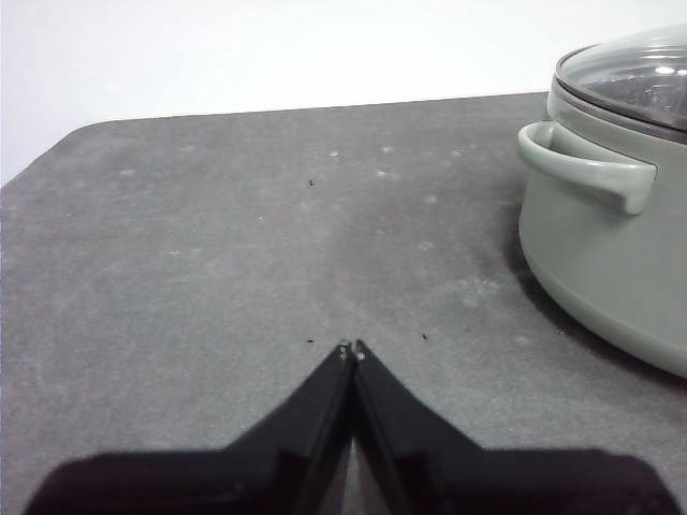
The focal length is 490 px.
Judging by depth only, is pixel (613,255) nearer to the viewer than pixel (335,159)? yep
What's the depth to the wide round pale mint-green steamer? Not visible? Then just say "null". 0.246 metres
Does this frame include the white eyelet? nope
